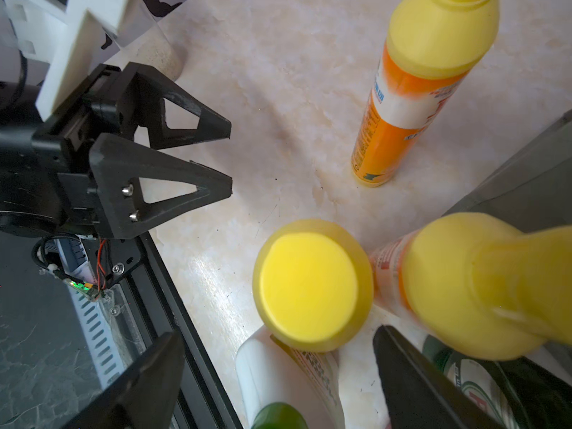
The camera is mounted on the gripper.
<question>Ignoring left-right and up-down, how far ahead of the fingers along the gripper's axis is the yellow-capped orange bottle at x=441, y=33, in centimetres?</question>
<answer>8.0 centimetres</answer>
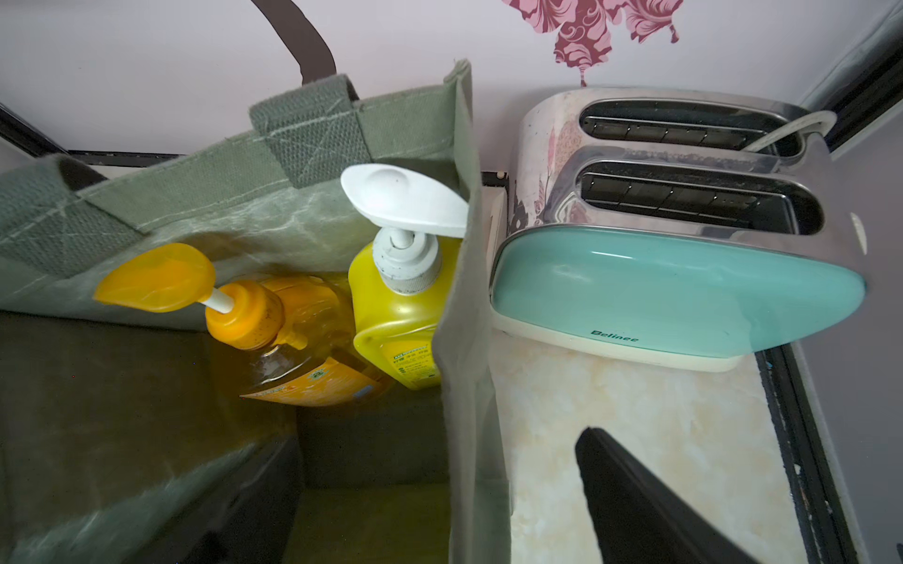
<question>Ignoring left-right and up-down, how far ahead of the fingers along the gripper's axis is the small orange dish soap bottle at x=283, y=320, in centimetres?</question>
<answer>11.4 centimetres</answer>
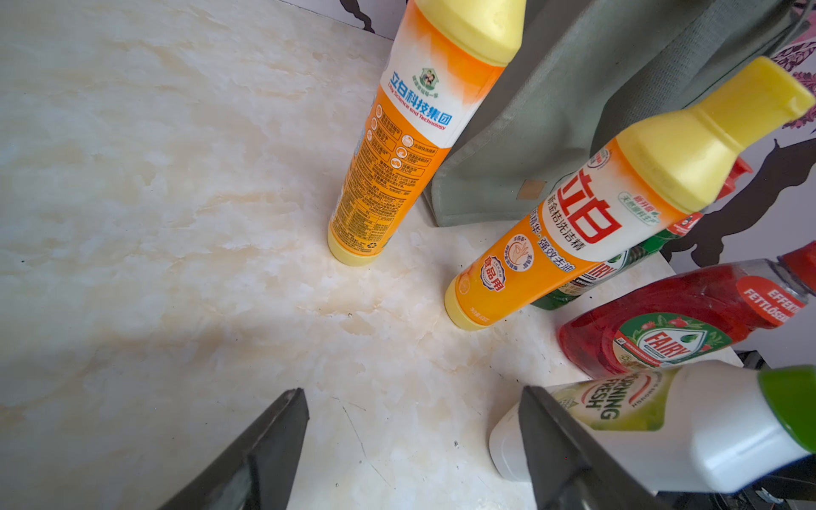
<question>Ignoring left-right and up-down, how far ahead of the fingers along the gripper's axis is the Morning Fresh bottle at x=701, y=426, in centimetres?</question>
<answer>1.7 centimetres</answer>
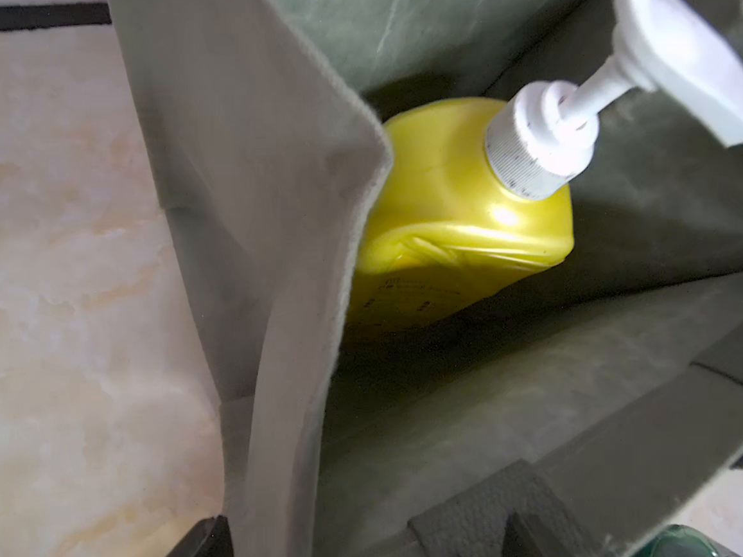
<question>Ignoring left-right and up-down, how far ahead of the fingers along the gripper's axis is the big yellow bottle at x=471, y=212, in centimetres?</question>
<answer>10.1 centimetres</answer>
